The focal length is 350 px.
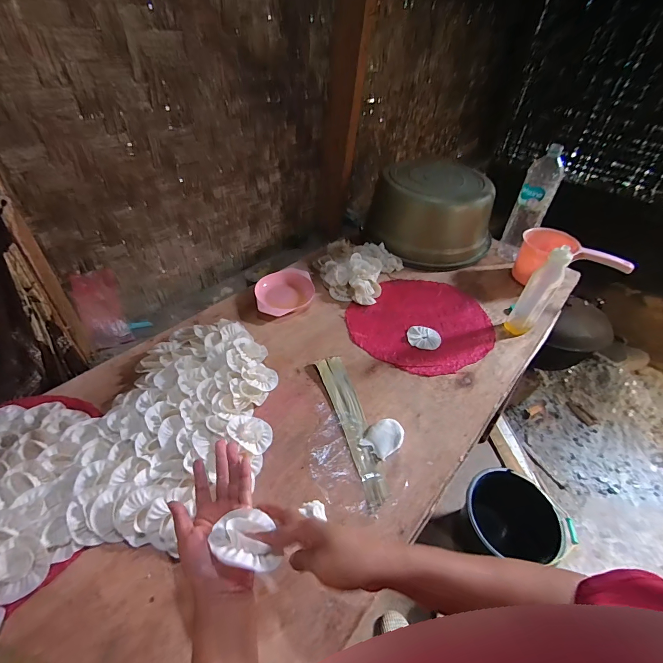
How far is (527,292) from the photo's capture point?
31.85 inches

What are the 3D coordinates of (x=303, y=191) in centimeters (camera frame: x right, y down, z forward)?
(-9.3, -46.3, 117.3)

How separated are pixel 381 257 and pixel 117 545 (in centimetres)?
86.8

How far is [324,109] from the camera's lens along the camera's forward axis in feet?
3.353

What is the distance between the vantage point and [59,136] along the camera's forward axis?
2.089 ft

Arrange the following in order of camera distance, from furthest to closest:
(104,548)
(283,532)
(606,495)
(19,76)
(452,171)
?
(606,495), (452,171), (19,76), (104,548), (283,532)

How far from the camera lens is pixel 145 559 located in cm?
48.1

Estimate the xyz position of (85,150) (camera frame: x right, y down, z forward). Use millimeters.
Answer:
(-467, -344, 673)

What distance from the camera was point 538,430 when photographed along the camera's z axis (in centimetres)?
177.2

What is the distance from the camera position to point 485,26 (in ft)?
4.881

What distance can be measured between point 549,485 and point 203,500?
65.24 inches

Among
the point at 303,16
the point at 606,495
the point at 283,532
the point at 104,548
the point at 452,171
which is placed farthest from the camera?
the point at 606,495

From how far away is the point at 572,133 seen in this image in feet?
6.035

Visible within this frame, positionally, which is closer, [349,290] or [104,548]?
[104,548]

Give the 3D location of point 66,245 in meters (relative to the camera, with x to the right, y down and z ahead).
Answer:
(-0.552, -0.179, 0.737)

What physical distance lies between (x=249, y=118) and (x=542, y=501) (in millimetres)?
1531

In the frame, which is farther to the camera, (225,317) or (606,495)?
(606,495)

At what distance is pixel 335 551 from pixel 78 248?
2.587 feet

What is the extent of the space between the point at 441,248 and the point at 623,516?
1.419 meters

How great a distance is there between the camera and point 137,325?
912mm

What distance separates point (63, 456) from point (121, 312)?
41.4 centimetres

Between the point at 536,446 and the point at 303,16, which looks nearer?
the point at 303,16

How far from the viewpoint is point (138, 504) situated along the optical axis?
0.504 meters
